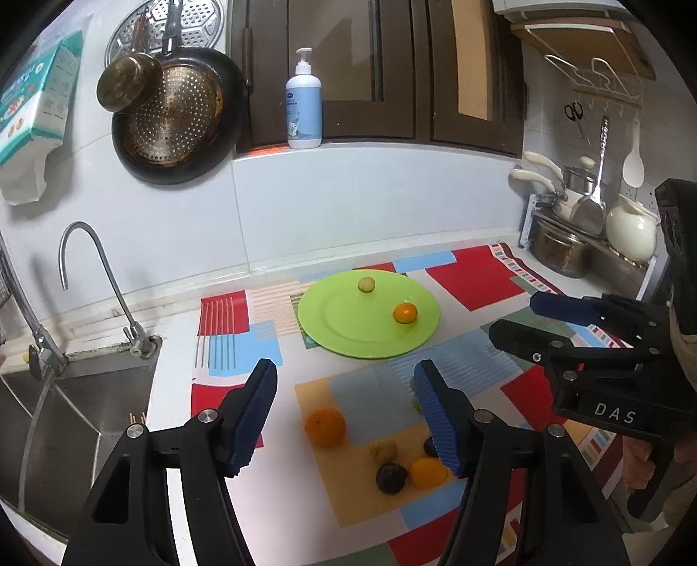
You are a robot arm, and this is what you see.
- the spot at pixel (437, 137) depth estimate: 20 in
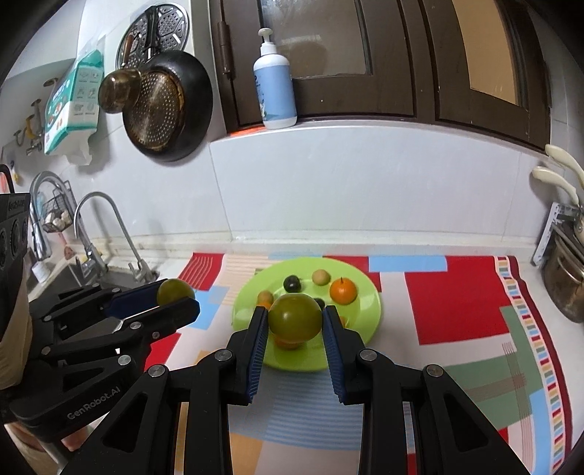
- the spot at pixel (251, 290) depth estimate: 14 in
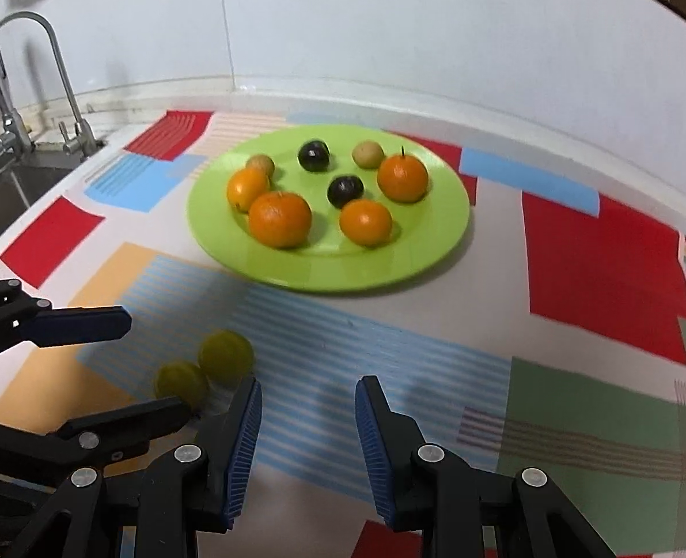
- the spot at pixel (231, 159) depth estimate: 12 in
